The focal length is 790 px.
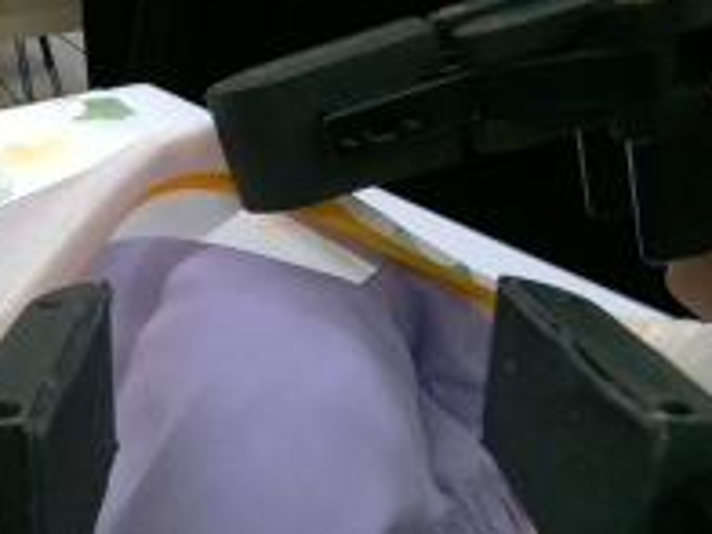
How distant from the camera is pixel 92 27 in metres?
1.371

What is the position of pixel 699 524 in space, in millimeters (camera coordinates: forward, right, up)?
(75, 30, -23)

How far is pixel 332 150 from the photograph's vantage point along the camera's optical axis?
132 mm

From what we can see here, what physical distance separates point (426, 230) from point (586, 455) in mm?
344

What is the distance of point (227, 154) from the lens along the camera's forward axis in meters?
0.138

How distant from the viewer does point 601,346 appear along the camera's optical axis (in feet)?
0.287

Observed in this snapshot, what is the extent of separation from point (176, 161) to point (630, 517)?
9.4 centimetres

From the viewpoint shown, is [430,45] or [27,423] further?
[430,45]

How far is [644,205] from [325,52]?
6.2 centimetres

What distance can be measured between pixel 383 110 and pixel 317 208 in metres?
0.029

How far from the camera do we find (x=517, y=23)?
0.129 meters

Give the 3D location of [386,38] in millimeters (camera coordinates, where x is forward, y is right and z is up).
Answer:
(133, 4, 37)

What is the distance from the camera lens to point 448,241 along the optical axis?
0.418m

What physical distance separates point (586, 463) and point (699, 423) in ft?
0.045

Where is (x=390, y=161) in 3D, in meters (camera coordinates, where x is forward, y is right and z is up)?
(0.135, 0.005, 0.017)

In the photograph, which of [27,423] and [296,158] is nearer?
[27,423]

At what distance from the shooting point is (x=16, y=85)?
1.633 metres

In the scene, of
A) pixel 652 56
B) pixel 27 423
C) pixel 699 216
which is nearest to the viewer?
pixel 27 423

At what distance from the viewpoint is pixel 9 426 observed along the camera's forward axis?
6.3cm

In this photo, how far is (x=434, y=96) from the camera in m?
0.132

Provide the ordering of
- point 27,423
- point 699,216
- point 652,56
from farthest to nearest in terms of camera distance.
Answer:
point 699,216, point 652,56, point 27,423

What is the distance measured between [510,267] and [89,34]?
1.198 metres
